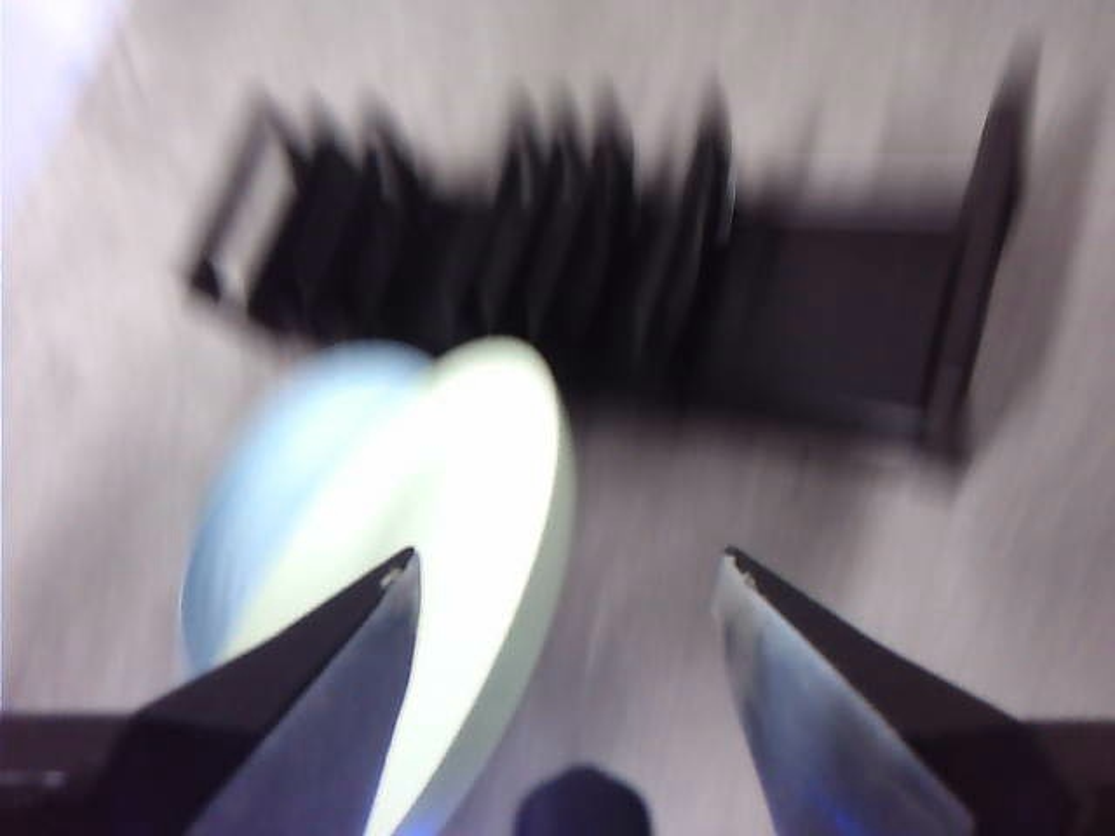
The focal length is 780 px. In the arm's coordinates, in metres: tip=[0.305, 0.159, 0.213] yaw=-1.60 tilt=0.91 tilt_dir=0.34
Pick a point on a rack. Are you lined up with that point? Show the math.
Rack: pixel (838, 330)
Spot straight below the gripper: (788, 700)
Offset right in the picture ~ 0.042 m
Offset up in the picture ~ 0.148 m
Picture right, in the arm's axes = (cos(yaw), sin(yaw)) = (cos(-1.60), sin(-1.60)) = (-0.029, -1.000)
Picture up, in the arm's axes = (-sin(yaw), cos(yaw)) = (1.000, -0.029)
Move = offset right * picture right + offset up * picture up = 0.042 * (-0.029, -1.000) + 0.148 * (1.000, -0.029) = (0.147, -0.046) m
Goal = tip + move = (0.305, 0.159) + (0.147, -0.046) = (0.452, 0.113) m
Distance to move = sqrt(0.147**2 + (-0.046)**2) = 0.154 m
Lined up (within 0.02 m)? 0.154 >= 0.02, so no
